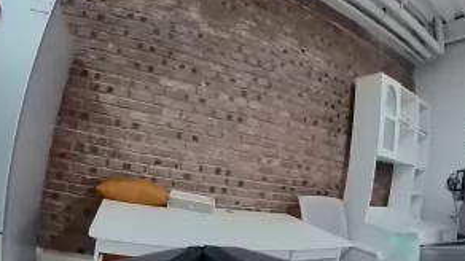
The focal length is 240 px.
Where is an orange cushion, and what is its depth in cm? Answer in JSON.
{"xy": [132, 190], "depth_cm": 117.7}
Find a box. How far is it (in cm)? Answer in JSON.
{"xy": [188, 201], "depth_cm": 124.6}
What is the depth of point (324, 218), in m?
1.600
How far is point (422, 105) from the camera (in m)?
2.024
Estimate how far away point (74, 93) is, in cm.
124.8
